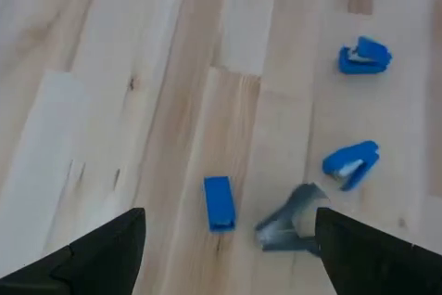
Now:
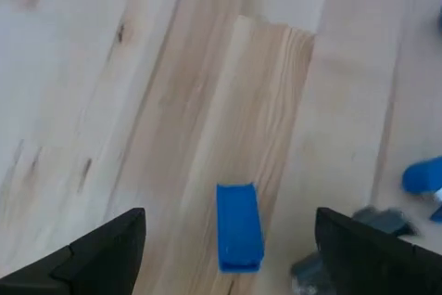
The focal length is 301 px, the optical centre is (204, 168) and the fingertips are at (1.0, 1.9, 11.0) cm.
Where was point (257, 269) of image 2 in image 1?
[234, 230]
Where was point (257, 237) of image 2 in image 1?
[232, 209]
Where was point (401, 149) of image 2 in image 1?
[321, 145]
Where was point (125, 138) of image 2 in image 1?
[141, 153]
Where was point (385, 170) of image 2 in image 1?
[311, 160]
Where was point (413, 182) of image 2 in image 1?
[327, 166]
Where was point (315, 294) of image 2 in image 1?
[270, 240]
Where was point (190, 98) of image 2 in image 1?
[182, 124]
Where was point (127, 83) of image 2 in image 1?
[139, 116]
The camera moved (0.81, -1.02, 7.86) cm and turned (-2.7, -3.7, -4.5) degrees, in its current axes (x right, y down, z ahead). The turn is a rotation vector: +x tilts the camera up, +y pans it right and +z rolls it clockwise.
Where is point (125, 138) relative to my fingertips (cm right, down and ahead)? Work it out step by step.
Same point in image 1: (141, 153)
Lens distortion: small
With the camera's turn undone = (141, 153) rotated by (2.7, 3.7, 4.5) degrees = (163, 135)
Shift in x = 163 - 125 = 38 px
Pixels from centre = 163 - 204 = -41 px
Depth = (focal length * move right - pixels from centre * move ahead) / shift = (301 * 0.81 - (-41) * 7.86) / 38 = (243.81 - (-322.26)) / 38 = 566.07 / 38 = 14.9 cm
Right of the camera = (x - centre x) * depth / focal length = (125 - 204) * 14.9 / 301 = -3.9 cm
Down from the camera = (y - centre y) * depth / focal length = (138 - 168) * 14.9 / 301 = -1.5 cm
From the fingertips = (right, down, depth) - fingertips = (-3.9, -1.5, 14.9) - (1.0, 1.9, 11.0) = (-4.9, -3.4, 3.9) cm
Is that point where the fingertips would close? no
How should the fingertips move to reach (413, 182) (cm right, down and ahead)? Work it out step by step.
Same point in image 1: (327, 166)
Lens distortion: small
With the camera's turn undone = (327, 166) rotated by (2.7, 3.7, 4.5) degrees = (351, 162)
Shift in x = 351 - 413 = -62 px
Pixels from centre = 351 - 204 = 147 px
Depth = (focal length * move right - pixels from centre * move ahead) / shift = (301 * 0.81 - 147 * 7.86) / (-62) = (243.81 - 1155.42) / (-62) = -911.61 / (-62) = 14.7 cm
Right of the camera = (x - centre x) * depth / focal length = (413 - 204) * 14.7 / 301 = 10.2 cm
Down from the camera = (y - centre y) * depth / focal length = (182 - 168) * 14.7 / 301 = 0.7 cm
From the fingertips = (right, down, depth) - fingertips = (10.2, 0.7, 14.7) - (1.0, 1.9, 11.0) = (9.2, -1.2, 3.7) cm
Is that point where the fingertips would close? no
